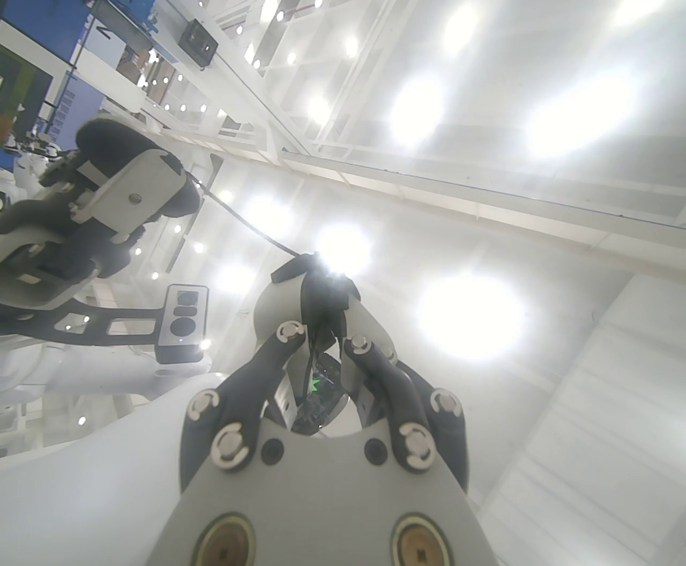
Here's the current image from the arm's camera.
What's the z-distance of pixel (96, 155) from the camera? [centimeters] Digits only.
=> 15
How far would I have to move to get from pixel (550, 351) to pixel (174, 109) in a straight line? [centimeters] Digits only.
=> 800
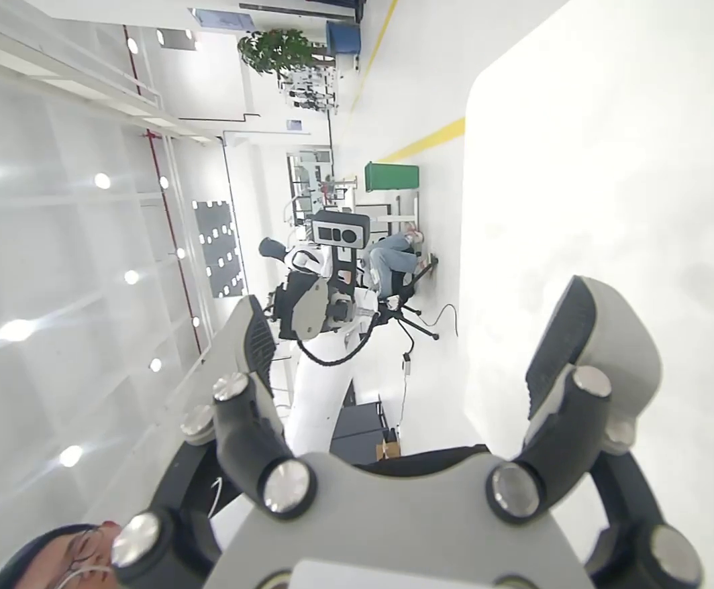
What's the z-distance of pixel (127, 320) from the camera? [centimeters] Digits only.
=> 559
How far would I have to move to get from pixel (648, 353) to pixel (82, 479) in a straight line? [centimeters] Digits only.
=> 640
